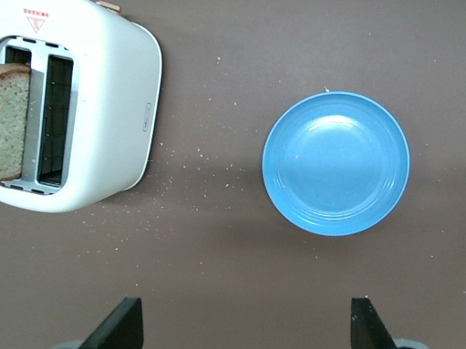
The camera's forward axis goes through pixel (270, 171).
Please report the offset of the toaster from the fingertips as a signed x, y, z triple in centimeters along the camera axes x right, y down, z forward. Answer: (-15.5, -16.6, 17.0)
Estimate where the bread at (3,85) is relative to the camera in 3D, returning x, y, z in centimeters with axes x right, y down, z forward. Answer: (-23.5, -7.6, 30.8)
